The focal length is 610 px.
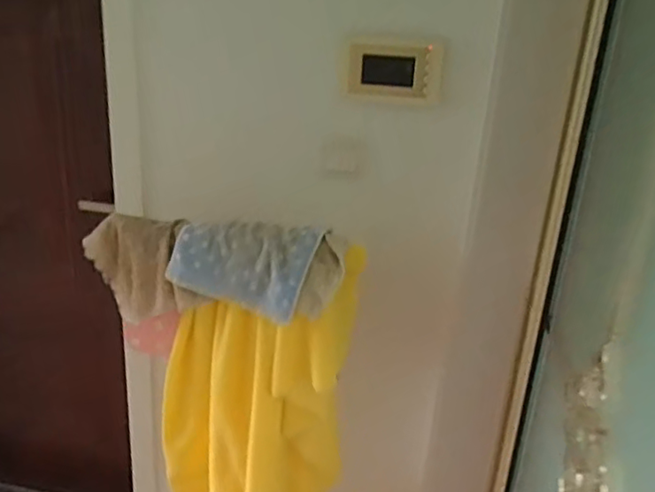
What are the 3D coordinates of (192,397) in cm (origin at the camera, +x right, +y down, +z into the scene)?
(-27.2, 30.6, 122.9)

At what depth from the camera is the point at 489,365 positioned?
114.7 centimetres

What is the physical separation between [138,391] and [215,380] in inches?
17.30

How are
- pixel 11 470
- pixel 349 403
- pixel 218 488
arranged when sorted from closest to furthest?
1. pixel 218 488
2. pixel 349 403
3. pixel 11 470

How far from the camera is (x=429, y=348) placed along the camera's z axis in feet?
4.005

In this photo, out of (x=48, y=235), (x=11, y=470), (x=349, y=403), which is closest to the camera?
(x=349, y=403)

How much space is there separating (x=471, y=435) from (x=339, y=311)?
423 mm

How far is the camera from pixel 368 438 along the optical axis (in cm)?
132.8

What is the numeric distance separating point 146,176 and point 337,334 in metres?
0.535

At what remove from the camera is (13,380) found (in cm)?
183.1

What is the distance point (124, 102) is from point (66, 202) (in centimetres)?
48.0

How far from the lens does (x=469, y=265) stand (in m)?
1.096

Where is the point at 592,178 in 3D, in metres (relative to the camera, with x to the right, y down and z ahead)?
(0.344, -0.088, 0.792)

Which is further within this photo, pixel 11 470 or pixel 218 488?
pixel 11 470

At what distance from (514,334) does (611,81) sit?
0.494 meters

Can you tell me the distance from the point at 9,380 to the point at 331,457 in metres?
1.168

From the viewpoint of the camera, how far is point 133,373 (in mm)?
1451

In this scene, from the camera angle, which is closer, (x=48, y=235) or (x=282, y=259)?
(x=282, y=259)

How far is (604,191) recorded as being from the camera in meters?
0.743

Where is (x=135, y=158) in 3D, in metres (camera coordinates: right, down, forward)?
(-0.392, -0.179, 1.249)

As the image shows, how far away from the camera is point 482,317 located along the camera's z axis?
3.686 ft

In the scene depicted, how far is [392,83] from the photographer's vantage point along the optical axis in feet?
3.635

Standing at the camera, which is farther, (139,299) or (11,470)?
(11,470)
